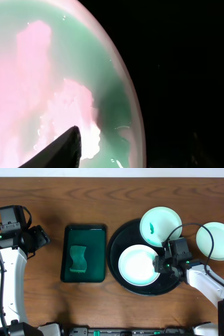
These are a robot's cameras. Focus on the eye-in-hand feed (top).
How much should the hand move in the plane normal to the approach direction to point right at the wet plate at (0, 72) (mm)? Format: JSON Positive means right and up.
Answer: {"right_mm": -85, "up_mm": 18}
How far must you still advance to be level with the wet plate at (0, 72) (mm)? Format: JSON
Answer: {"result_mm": 42}
